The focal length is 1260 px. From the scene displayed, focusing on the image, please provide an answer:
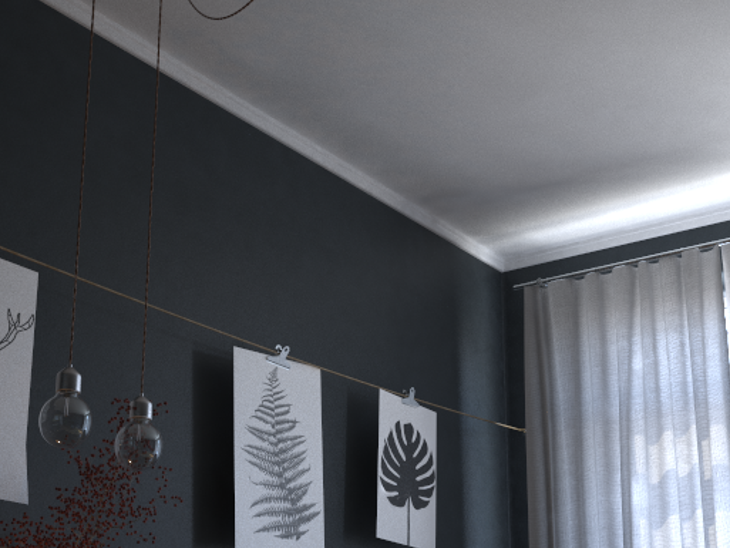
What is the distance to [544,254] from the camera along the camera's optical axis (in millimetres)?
5881

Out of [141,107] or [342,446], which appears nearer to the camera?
[141,107]

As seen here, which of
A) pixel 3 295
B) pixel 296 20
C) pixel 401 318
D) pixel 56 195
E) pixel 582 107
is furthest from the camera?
pixel 401 318

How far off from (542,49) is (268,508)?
1760mm

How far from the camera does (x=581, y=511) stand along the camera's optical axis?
5223 mm

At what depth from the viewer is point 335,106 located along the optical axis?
4593mm

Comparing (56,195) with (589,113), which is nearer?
(56,195)

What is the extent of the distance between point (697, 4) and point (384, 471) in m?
1.97

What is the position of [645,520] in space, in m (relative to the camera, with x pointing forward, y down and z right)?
(5.07, 1.01, 1.15)

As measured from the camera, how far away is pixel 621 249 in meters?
5.67

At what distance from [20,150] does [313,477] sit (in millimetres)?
1469

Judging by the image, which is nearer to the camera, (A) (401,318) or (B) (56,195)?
(B) (56,195)

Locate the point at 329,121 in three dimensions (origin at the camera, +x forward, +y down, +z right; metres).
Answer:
(4.70, -0.55, -0.13)

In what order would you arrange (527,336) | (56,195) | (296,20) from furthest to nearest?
(527,336) → (296,20) → (56,195)

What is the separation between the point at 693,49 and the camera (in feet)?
13.8

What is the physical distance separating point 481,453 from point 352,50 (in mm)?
2064

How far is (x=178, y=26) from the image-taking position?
13.5 ft

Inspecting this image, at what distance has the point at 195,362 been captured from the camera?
13.5ft

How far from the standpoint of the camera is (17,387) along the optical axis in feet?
11.0

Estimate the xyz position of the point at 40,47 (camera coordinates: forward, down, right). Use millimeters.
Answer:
(3844, -662, -955)

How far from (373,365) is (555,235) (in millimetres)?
1251

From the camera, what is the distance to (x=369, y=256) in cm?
509

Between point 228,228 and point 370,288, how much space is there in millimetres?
849
